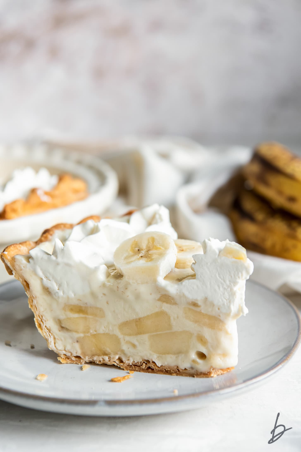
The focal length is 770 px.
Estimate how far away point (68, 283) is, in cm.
36.8
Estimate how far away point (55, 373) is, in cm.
35.5
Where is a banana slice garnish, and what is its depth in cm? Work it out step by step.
Location: (146, 257)
Endpoints: (115, 266), (176, 247)
Size in pixels = √((176 − 115)² + (266 − 247)²) = 64 px
Real size ≈ 3.0 cm
Depth = focal length × real size ÷ size in pixels = 770 × 3.0 ÷ 64 = 36.1 cm
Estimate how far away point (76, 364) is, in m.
0.370
